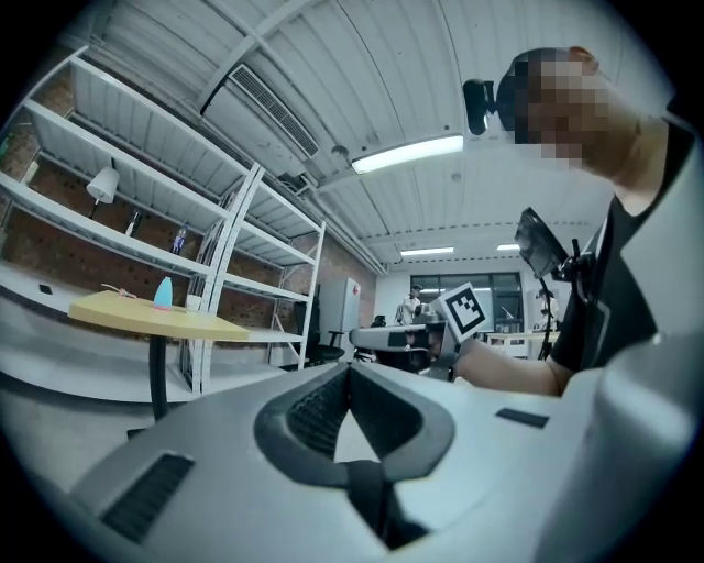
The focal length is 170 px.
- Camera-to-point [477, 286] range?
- 13.9 feet
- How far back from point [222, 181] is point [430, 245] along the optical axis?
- 9.1 feet
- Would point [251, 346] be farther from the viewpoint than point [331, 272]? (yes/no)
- no
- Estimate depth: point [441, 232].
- 10.3 feet
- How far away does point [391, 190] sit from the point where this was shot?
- 8.0 feet
